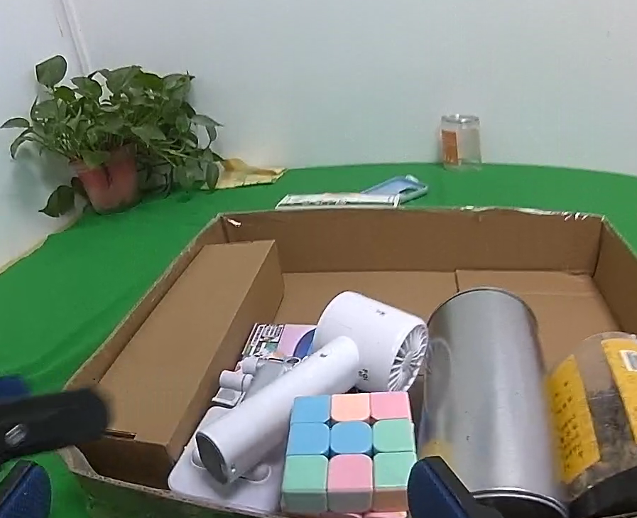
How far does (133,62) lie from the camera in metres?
0.934

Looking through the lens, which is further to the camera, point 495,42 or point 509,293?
point 495,42

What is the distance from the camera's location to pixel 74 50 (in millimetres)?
912

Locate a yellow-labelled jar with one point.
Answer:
[610,417]

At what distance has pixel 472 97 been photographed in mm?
863

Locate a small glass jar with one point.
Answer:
(461, 140)

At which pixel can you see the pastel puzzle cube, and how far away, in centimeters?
(347,445), 18.0 centimeters

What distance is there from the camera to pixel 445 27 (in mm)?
805

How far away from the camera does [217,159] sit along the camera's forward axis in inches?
38.98

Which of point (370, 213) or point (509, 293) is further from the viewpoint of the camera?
point (370, 213)

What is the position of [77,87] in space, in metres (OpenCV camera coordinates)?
(-0.473, -0.382, 0.766)

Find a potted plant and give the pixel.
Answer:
(113, 140)

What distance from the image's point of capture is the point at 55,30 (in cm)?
85.3

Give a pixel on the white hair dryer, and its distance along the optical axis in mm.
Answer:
(340, 353), 247 mm

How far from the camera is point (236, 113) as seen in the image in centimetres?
96.8

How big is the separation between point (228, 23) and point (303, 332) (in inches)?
31.79

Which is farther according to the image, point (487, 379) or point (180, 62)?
point (180, 62)

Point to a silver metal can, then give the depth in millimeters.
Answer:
(489, 389), 213 millimeters

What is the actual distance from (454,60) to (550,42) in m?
0.230

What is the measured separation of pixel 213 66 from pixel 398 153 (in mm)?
455

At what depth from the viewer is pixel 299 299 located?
460 millimetres

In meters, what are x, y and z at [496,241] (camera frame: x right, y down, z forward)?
(0.196, -0.025, 0.454)

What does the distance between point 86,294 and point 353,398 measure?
0.490 meters
